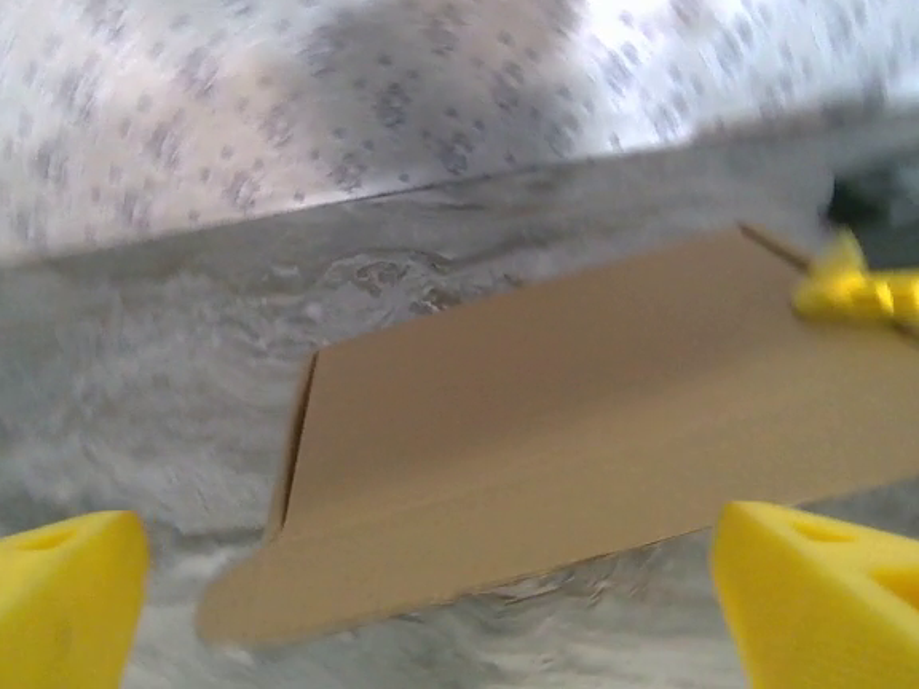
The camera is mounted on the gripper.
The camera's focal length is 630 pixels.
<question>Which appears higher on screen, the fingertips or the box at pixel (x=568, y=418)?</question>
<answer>the box at pixel (x=568, y=418)</answer>
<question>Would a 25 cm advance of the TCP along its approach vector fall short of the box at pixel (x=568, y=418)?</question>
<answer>nope</answer>
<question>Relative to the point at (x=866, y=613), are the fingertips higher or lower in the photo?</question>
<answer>higher</answer>
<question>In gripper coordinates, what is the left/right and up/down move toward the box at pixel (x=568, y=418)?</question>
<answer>right: 6.5 cm, then down: 9.3 cm</answer>
